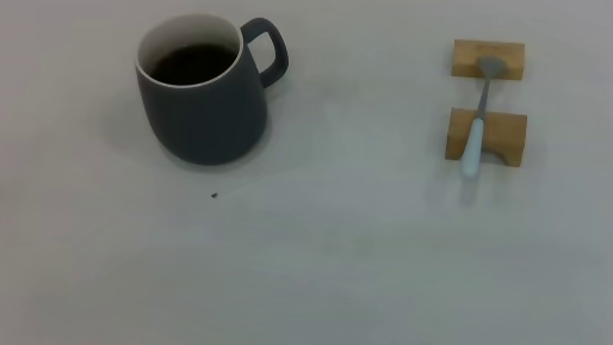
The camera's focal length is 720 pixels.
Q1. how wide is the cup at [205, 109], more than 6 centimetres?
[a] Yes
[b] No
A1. [a] Yes

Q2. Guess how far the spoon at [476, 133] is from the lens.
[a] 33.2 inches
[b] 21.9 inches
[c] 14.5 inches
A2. [b] 21.9 inches

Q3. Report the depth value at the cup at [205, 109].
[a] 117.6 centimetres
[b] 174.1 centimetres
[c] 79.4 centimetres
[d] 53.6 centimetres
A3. [d] 53.6 centimetres

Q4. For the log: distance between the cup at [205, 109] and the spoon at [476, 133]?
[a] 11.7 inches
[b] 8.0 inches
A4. [b] 8.0 inches

